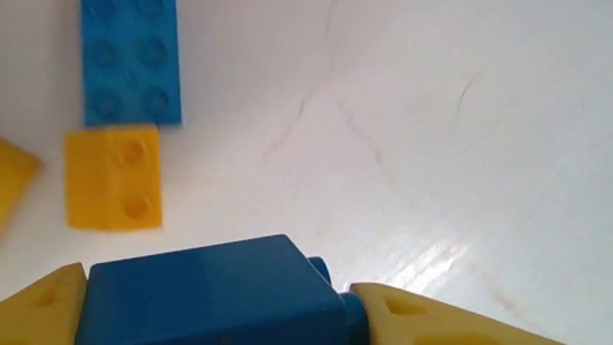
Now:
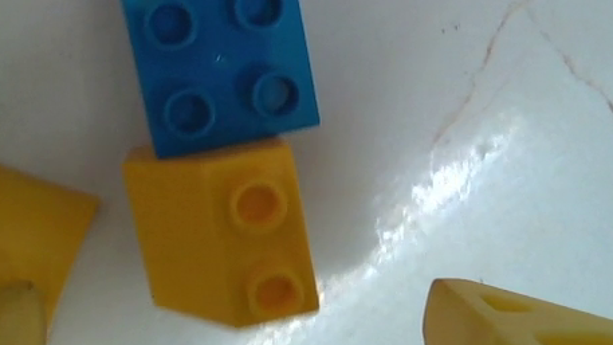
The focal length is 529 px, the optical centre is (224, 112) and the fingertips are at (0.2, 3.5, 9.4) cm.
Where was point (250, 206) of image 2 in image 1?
[129, 153]
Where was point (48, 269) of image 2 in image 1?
[3, 190]
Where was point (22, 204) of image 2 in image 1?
out of view
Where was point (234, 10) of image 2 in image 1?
[141, 53]
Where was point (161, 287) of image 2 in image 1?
[73, 210]
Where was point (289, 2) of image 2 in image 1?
[171, 52]
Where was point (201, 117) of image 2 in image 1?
[113, 108]
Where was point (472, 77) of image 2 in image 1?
[290, 123]
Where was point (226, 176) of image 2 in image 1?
[118, 136]
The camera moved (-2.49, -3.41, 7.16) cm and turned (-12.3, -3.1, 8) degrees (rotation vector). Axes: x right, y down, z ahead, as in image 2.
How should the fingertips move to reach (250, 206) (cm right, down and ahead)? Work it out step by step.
In image 1: (129, 153)
Lens distortion: small
Corrected for the turn = (129, 153) rotated by (12.3, 3.1, -8) degrees = (157, 50)
Disparity in y = 50 - 206 = -156 px
Pixels from centre = 50 - 112 = -62 px
Depth = (focal length · move down - pixels from centre · move ahead) / disparity = (529 · (-3.41) - (-62) · 7.16) / (-156) = (-1803.89 - (-443.92)) / (-156) = -1359.97 / (-156) = 8.7 cm
Right of the camera = (x - centre x) · depth / focal length = (250 - 224) · 8.7 / 529 = 0.4 cm
Down from the camera = (y - centre y) · depth / focal length = (206 - 112) · 8.7 / 529 = 1.5 cm
Offset = (right, down, depth) - fingertips = (0.4, 1.5, 8.7) - (0.2, 3.5, 9.4) = (0.2, -2.0, -0.7) cm
Would the fingertips close on that exact spot? no
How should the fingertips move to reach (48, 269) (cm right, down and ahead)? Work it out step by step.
In image 1: (3, 190)
Lens distortion: small
Corrected for the turn = (3, 190) rotated by (12.3, 3.1, -8) degrees = (43, 103)
Disparity in y = 103 - 269 = -166 px
Pixels from centre = 103 - 112 = -9 px
Depth = (focal length · move down - pixels from centre · move ahead) / disparity = (529 · (-3.41) - (-9) · 7.16) / (-166) = (-1803.89 - (-64.44)) / (-166) = -1739.45 / (-166) = 10.5 cm
Right of the camera = (x - centre x) · depth / focal length = (48 - 224) · 10.5 / 529 = -3.5 cm
Down from the camera = (y - centre y) · depth / focal length = (269 - 112) · 10.5 / 529 = 3.1 cm
Offset = (right, down, depth) - fingertips = (-3.5, 3.1, 10.5) - (0.2, 3.5, 9.4) = (-3.7, -0.4, 1.1) cm
Would the fingertips close on that exact spot? maybe
